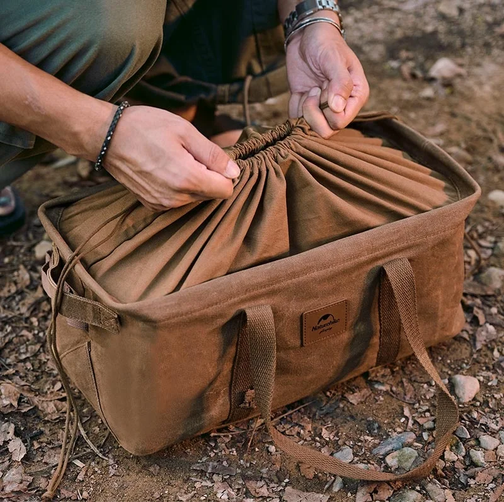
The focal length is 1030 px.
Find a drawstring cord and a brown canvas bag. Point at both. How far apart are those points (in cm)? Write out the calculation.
Drawstring cord: at (55, 350), depth ≈ 87.2 cm
Brown canvas bag: at (259, 286), depth ≈ 83.5 cm
Gap across the image ≈ 18.1 cm
Depth gap = 87.2 - 83.5 = 3.7 cm
Total distance = √(gap across the image² + depth gap²) = √(18.1² + 3.7²) = 18.5 cm
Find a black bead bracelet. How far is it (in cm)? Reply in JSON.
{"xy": [109, 135], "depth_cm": 86.1}
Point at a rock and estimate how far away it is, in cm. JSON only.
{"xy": [394, 443], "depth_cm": 91.7}
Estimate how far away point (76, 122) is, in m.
0.870
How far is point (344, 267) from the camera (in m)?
0.861
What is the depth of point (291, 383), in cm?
90.9
